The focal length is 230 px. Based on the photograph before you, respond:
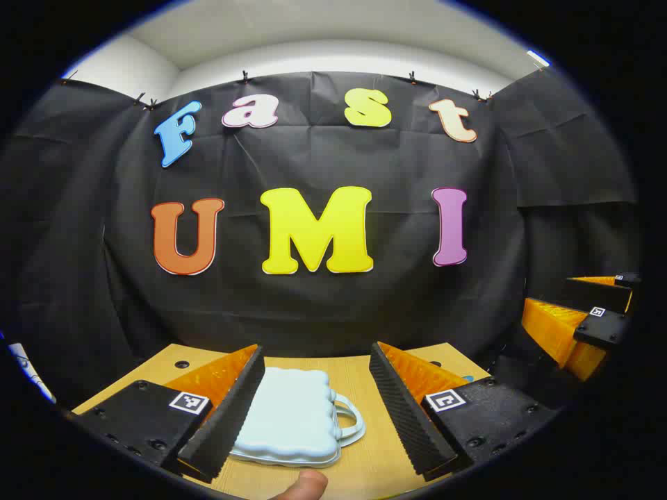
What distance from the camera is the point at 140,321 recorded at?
0.577 m

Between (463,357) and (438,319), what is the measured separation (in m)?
0.195

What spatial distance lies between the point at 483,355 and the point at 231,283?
3.432 ft

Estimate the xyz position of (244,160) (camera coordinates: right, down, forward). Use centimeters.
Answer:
(-29.0, -34.0, 63.5)

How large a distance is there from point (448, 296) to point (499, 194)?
0.497 metres

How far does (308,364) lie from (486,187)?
97.0 cm

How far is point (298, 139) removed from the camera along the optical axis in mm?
650

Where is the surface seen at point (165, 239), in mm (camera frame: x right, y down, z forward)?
(-590, -46, 608)

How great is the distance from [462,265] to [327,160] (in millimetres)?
620

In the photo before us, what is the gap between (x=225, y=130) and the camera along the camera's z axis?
24.53 inches

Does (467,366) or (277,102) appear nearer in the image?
(467,366)

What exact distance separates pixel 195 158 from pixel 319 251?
0.597 meters

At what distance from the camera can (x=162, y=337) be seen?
601 millimetres

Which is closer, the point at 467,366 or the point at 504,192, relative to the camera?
the point at 467,366

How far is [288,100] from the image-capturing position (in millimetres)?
642

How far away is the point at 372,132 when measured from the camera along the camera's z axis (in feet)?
2.216

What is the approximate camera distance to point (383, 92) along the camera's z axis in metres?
0.678

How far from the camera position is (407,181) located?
0.680 m

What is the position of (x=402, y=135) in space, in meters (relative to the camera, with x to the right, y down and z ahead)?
(0.262, -0.479, 0.685)

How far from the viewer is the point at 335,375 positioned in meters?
0.563
